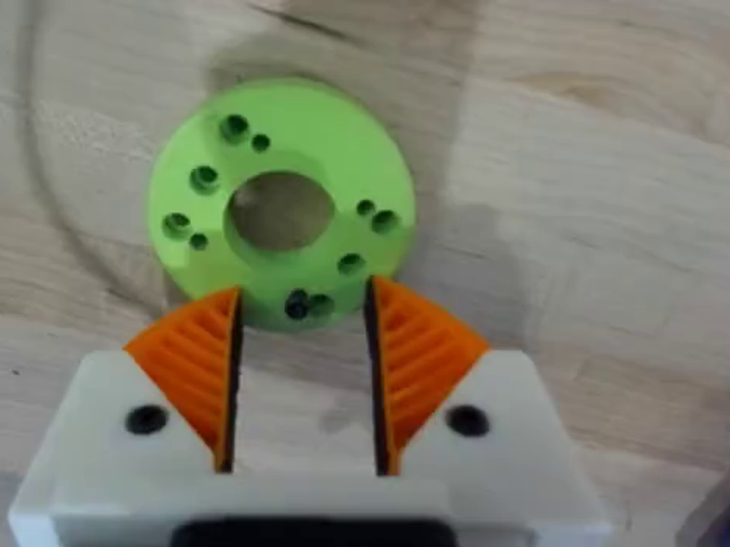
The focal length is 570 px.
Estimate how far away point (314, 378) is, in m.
0.25
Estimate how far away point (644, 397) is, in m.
0.25
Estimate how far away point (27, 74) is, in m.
0.19
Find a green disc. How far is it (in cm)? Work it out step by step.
Pixel: (279, 125)
Opposite edges: (190, 296), (371, 115)
Span in pixels = √((371 − 190)² + (296 − 115)²) = 256 px
True span ≈ 8.8 cm
Depth = focal length × true span / span in pixels = 570 × 8.8 / 256 = 19.6 cm
